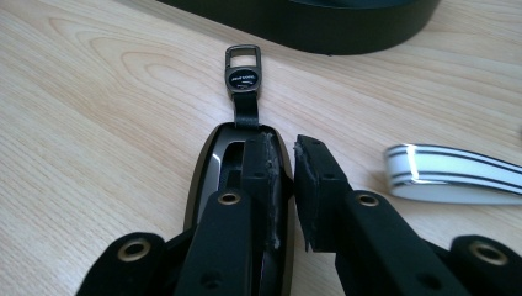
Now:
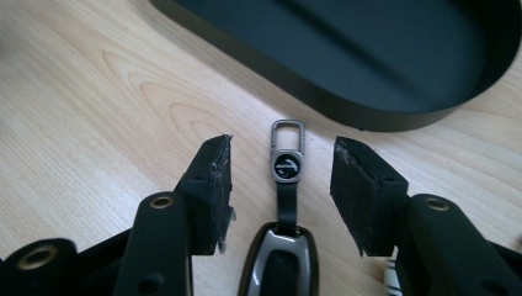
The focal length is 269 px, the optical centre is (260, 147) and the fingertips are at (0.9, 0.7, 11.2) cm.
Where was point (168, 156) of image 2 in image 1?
[116, 97]
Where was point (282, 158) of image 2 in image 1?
[237, 73]
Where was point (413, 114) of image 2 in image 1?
[393, 9]
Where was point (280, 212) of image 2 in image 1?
[238, 116]
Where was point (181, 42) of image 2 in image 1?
[136, 5]
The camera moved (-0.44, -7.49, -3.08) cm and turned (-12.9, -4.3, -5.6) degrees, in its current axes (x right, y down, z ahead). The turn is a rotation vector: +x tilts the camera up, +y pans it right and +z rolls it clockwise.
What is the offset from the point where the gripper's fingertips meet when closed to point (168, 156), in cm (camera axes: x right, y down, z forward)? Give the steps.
In image 1: (116, 97)
Lens distortion: small
With the camera's turn undone = (116, 97) rotated by (12.9, 4.3, 5.6) degrees = (140, 20)
Shift in y = 20 - 156 = -136 px
Pixels from centre = 20 - 147 = -127 px
Depth = (focal length · move down - pixels from centre · move ahead) / shift = (269 · (-7.49) - (-127) · (-3.08)) / (-136) = (-2014.81 - 391.16) / (-136) = -2405.97 / (-136) = 17.7 cm
Right of the camera = (x - centre x) · depth / focal length = (168 - 260) · 17.7 / 269 = -6.1 cm
Down from the camera = (y - centre y) · depth / focal length = (156 - 147) · 17.7 / 269 = 0.6 cm
Offset = (right, down, depth) - fingertips = (-6.1, 0.6, 17.7) - (0.9, 0.7, 11.2) = (-7.0, -0.1, 6.5) cm
Is that point where the fingertips would close? no
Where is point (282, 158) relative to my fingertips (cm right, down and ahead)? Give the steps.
In image 1: (237, 73)
Lens distortion: small
With the camera's turn undone = (237, 73) rotated by (12.9, 4.3, 5.6) degrees = (267, 2)
Shift in y = 2 - 158 = -156 px
Pixels from centre = 2 - 147 = -145 px
Depth = (focal length · move down - pixels from centre · move ahead) / shift = (269 · (-7.49) - (-145) · (-3.08)) / (-156) = (-2014.81 - 446.6) / (-156) = -2461.41 / (-156) = 15.8 cm
Right of the camera = (x - centre x) · depth / focal length = (282 - 260) · 15.8 / 269 = 1.3 cm
Down from the camera = (y - centre y) · depth / focal length = (158 - 147) · 15.8 / 269 = 0.6 cm
Offset = (right, down, depth) - fingertips = (1.3, 0.6, 15.8) - (0.9, 0.7, 11.2) = (0.4, -0.1, 4.6) cm
Is that point where the fingertips would close? no
